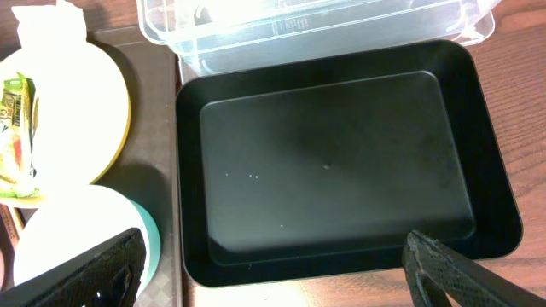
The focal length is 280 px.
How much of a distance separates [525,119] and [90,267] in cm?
36.0

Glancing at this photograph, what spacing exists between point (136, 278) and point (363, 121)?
0.244 metres

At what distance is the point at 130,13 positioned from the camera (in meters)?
0.334

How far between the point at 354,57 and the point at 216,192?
0.609ft

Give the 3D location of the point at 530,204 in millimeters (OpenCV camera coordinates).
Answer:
(238, 48, 252)

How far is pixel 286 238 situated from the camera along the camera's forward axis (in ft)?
0.863

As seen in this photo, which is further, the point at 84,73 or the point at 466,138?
the point at 84,73

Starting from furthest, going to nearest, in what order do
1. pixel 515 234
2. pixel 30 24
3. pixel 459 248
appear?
pixel 30 24
pixel 459 248
pixel 515 234

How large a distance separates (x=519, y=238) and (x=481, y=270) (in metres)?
0.206

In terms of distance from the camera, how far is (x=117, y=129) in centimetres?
29.0

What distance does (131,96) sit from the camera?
30.7 cm

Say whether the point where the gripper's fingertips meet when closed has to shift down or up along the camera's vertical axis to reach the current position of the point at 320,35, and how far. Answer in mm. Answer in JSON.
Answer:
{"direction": "up", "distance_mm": 134}

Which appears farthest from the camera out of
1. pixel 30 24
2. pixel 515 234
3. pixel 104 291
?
pixel 30 24

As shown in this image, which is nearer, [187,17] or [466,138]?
[466,138]

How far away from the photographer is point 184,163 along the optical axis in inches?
10.01

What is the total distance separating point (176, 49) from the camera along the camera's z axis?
0.733ft

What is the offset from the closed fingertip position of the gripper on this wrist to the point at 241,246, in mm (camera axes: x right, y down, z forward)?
(-27, 56, 171)

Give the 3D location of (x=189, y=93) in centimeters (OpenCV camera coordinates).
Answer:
(-7.9, -5.7, 27.0)

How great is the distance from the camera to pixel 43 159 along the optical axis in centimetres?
29.0

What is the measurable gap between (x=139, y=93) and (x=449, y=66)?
0.320 meters

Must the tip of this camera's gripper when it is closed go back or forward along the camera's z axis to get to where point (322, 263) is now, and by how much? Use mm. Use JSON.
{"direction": "forward", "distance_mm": 153}

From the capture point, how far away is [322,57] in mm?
254

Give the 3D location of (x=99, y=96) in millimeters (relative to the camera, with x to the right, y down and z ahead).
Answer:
(-188, -61, 302)

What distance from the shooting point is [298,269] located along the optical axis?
24.0cm

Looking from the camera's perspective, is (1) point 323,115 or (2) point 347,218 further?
(1) point 323,115

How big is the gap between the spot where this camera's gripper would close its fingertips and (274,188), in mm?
179

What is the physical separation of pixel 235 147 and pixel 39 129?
0.217 metres
